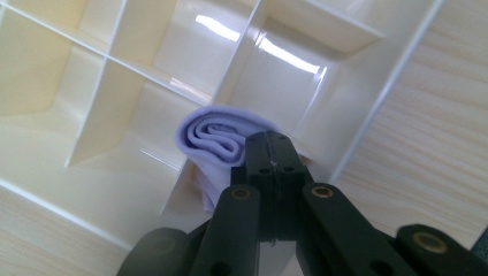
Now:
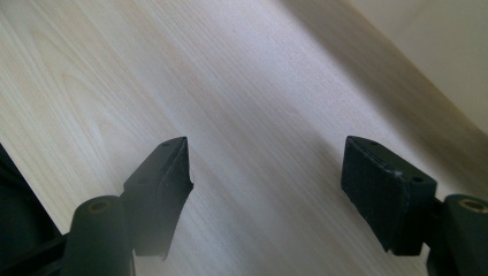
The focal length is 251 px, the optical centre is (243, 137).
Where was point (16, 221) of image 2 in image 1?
out of view
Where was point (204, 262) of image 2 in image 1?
out of view
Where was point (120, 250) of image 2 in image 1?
on the gripper
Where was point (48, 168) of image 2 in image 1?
out of view
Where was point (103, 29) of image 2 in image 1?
out of view
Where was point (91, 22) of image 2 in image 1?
out of view
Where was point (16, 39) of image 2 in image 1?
out of view
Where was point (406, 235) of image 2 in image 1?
on the gripper
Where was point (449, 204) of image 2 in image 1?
on the gripper
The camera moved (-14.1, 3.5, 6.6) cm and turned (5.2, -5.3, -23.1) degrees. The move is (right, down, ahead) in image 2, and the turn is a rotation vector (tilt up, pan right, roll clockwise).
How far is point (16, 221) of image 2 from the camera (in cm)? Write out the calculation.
Match in image 1: out of view, so can't triangulate
Depth by eye: about 25.6 cm
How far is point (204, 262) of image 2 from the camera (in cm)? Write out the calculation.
Match in image 1: out of view, so can't triangulate
Depth by eye: about 14.4 cm
